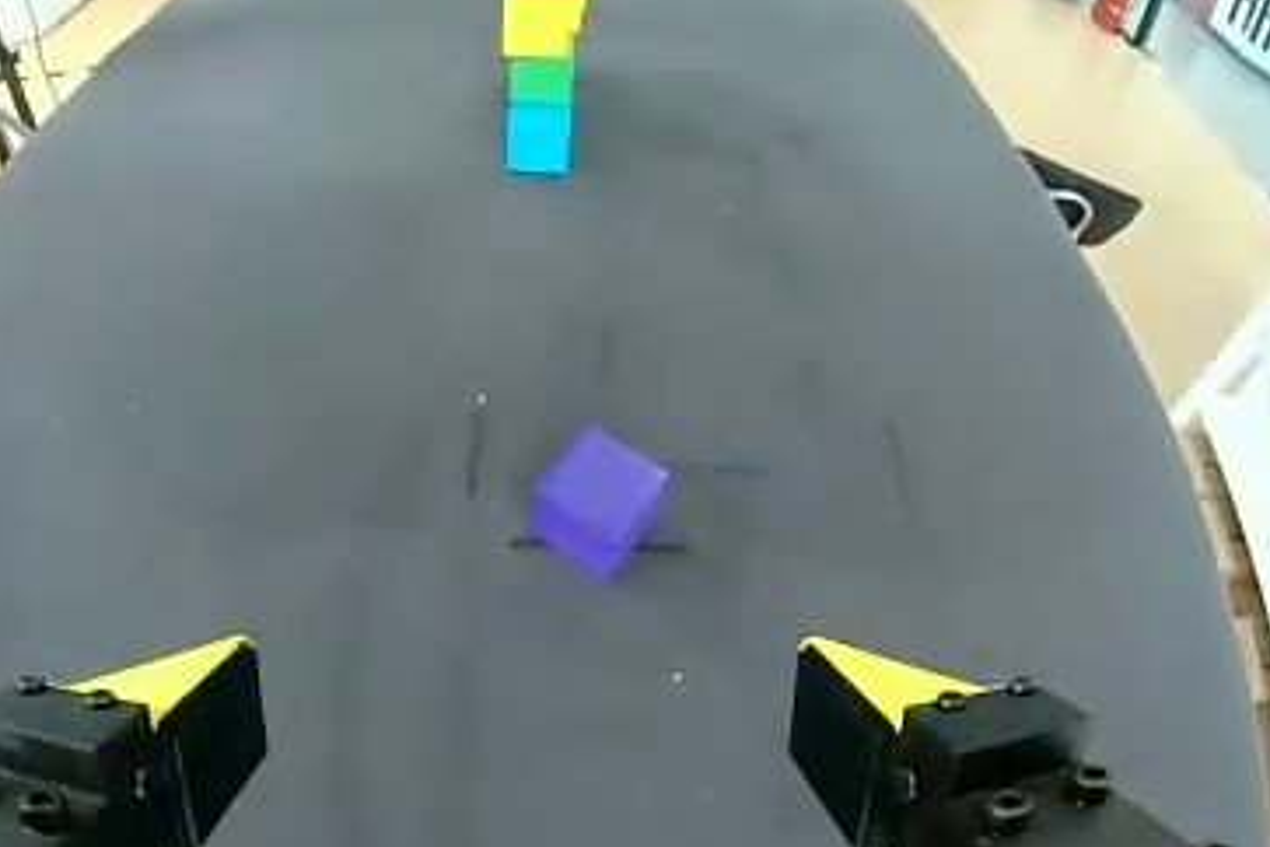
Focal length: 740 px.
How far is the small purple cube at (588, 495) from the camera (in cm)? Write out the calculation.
Actual size ~ 3.4 cm
Opposite edges: (550, 470), (647, 534)
Size in pixels = sqrt((647 - 550)**2 + (534 - 470)**2) = 116 px
Distance from the camera = focal length * actual size / size in pixels = 740 * 3.4 / 116 = 21.7 cm
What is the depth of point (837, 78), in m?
0.45
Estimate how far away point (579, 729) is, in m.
0.20
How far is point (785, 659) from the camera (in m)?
0.21
